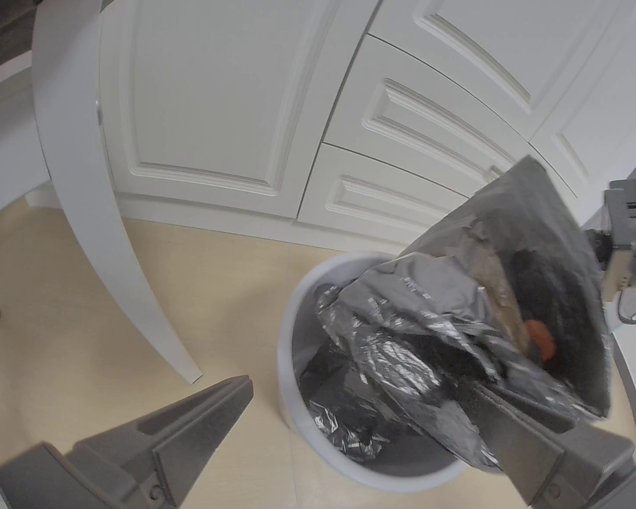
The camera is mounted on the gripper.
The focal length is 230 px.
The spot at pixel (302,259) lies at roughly 21.1 inches from the camera.
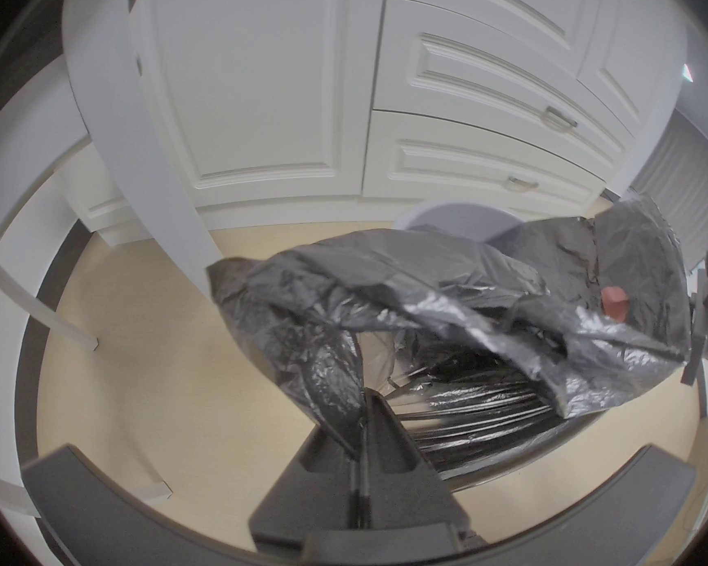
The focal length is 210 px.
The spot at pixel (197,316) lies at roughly 13.9 inches from the camera.
